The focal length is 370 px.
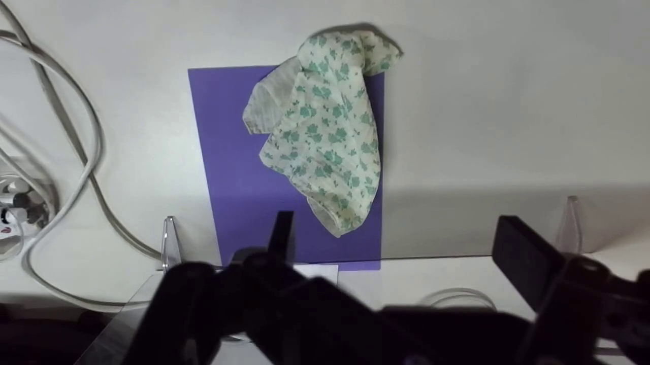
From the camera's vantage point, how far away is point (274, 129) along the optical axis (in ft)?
1.665

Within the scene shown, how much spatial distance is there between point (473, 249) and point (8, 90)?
0.701 metres

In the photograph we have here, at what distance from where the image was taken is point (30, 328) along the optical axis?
2.026 ft

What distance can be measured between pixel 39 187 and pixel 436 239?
1.959 ft

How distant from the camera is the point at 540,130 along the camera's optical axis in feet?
1.688

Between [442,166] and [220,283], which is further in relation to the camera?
[442,166]

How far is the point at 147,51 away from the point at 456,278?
56.6cm

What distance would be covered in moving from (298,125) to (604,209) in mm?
474

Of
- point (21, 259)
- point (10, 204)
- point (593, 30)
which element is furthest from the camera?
point (21, 259)

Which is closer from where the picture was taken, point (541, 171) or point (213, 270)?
point (213, 270)

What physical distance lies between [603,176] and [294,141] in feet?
1.469

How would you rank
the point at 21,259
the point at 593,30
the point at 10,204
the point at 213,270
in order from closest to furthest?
the point at 213,270 → the point at 593,30 → the point at 10,204 → the point at 21,259

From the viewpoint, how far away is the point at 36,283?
62.2 centimetres

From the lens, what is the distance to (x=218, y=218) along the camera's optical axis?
22.51 inches

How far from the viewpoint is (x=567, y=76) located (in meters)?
0.486

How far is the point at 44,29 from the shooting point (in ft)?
1.534

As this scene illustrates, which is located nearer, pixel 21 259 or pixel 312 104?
pixel 312 104

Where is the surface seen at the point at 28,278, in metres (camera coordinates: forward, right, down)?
(0.618, -0.495, 0.157)

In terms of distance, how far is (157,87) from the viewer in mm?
495

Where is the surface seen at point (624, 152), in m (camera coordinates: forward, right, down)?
(0.526, 0.420, -0.045)

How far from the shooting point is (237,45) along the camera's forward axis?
473 mm

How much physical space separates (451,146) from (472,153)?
0.110 ft

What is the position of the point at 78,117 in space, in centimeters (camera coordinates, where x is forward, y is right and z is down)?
(51.0, -34.0, -9.1)
